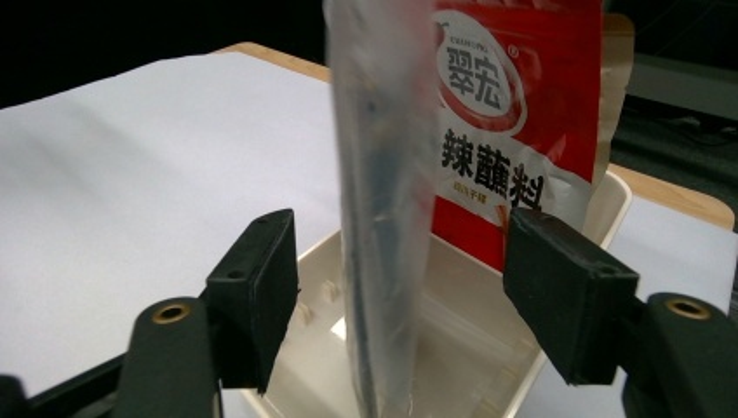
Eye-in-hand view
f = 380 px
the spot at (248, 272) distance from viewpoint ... 7 cm.
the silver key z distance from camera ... No silver key visible.
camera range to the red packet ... 18 cm.
